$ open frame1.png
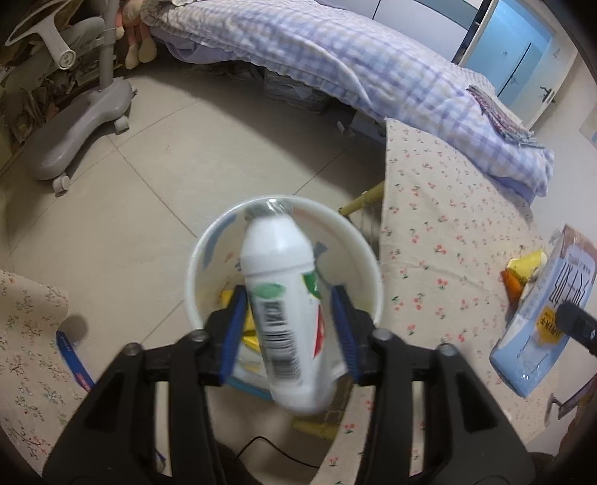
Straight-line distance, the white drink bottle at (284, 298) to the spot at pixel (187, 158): 666 millimetres.
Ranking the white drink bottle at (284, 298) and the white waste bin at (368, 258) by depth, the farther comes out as the white waste bin.
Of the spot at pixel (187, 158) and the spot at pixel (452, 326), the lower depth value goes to the spot at pixel (452, 326).
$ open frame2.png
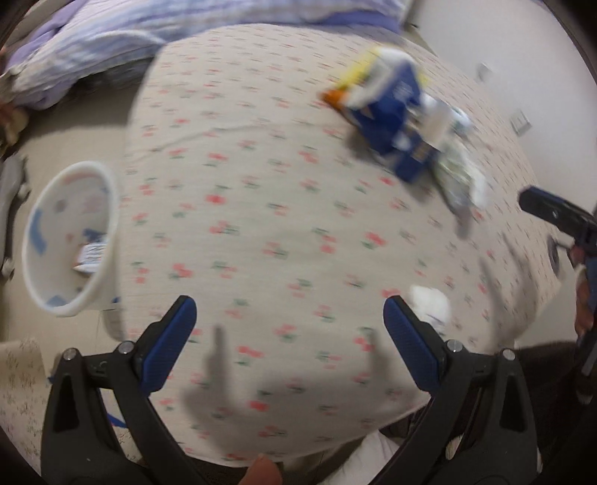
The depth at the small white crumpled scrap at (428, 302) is 162 millimetres.
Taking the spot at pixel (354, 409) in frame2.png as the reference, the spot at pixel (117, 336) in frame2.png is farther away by 159 millimetres.
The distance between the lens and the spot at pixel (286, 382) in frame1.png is 90 millimetres.
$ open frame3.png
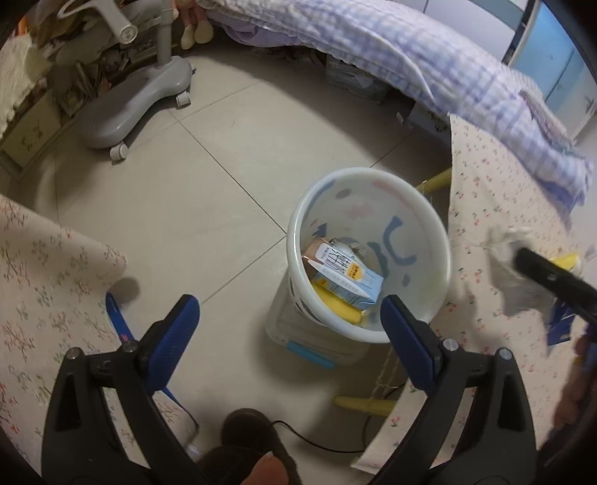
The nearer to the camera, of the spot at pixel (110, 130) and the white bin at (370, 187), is the white bin at (370, 187).
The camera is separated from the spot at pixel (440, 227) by 229 millimetres.
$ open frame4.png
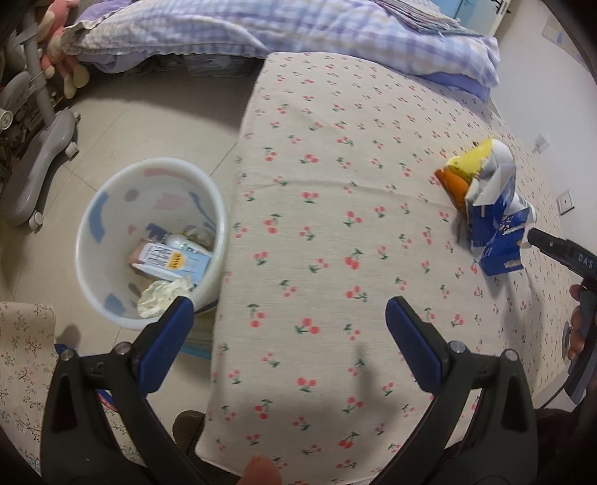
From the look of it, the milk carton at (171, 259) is 286 millimetres from the camera.
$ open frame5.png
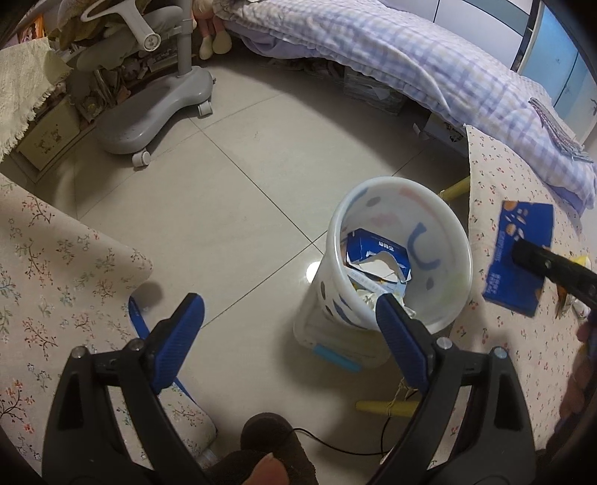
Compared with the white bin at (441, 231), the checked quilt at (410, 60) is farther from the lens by 155 millimetres.
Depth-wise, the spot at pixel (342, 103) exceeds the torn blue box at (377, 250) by 510 millimetres.
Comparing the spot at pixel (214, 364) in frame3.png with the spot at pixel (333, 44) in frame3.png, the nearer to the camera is the spot at pixel (214, 364) in frame3.png.
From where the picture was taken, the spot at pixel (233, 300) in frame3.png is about 476 millimetres away.
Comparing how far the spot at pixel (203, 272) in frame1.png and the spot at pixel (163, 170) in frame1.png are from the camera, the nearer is the spot at pixel (203, 272) in frame1.png.
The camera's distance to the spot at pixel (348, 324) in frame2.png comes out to 152 millimetres.
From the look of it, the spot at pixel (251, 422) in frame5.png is 342 millimetres from the camera.
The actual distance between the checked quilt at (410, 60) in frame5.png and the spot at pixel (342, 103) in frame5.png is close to 435 millimetres.
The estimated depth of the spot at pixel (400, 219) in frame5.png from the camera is 312 millimetres.
